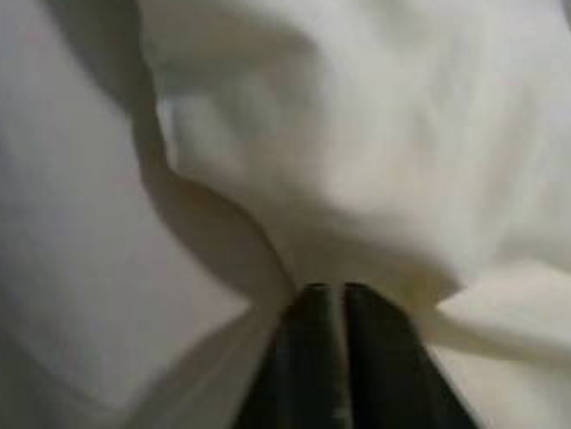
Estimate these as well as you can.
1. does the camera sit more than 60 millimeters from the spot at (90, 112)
yep
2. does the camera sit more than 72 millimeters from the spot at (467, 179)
yep
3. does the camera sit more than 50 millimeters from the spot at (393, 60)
yep
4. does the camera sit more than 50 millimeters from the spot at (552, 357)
yep
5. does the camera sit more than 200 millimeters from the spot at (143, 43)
nope
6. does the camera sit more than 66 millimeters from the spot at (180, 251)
yep
